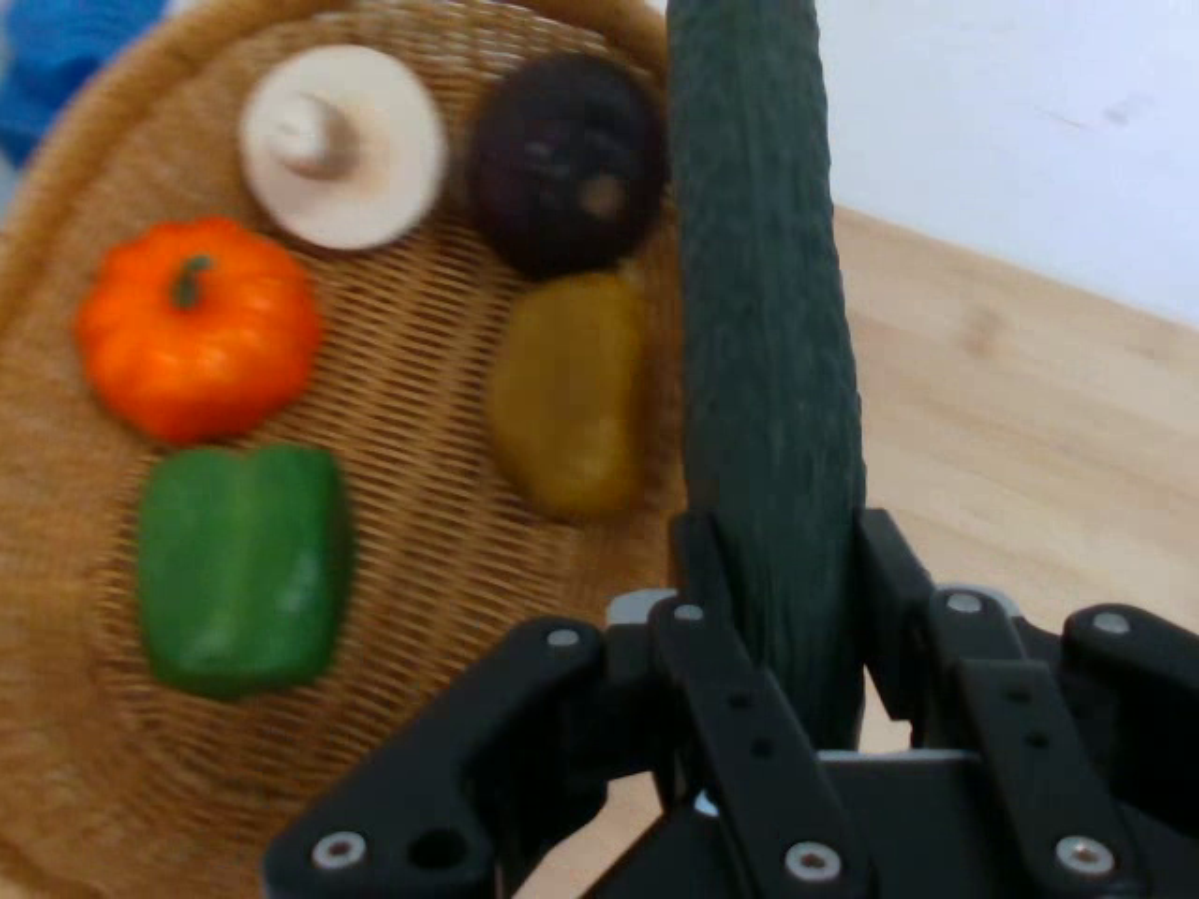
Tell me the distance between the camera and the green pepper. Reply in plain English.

Seen from the camera, the green pepper lies at a depth of 35.3cm.

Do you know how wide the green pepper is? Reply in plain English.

A gripper closing on the green pepper needs an opening of about 6.7cm.

